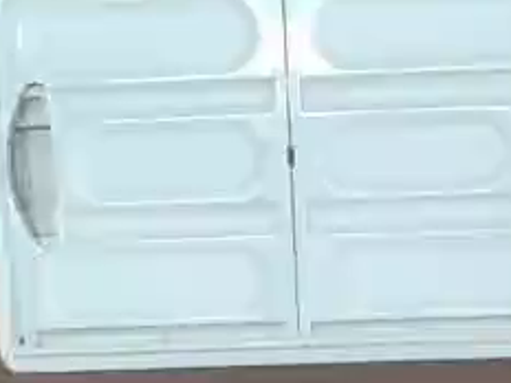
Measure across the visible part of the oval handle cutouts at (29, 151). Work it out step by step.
Physical size ≈ 10.3 cm
Edge pixels: (23, 92), (40, 243)
Size in pixels = √((40 − 23)² + (243 − 92)²) = 152 px
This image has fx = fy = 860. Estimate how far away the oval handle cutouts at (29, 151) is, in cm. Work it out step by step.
Depth = focal length × physical size ÷ size in pixels = 860 × 10.3 ÷ 152 = 58.3 cm
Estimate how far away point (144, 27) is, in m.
0.566
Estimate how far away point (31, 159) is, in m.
0.590
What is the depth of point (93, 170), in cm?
58.2
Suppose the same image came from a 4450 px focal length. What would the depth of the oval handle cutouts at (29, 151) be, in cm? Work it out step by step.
Depth = focal length × physical size ÷ size in pixels = 4450 × 10.3 ÷ 152 = 301.5 cm
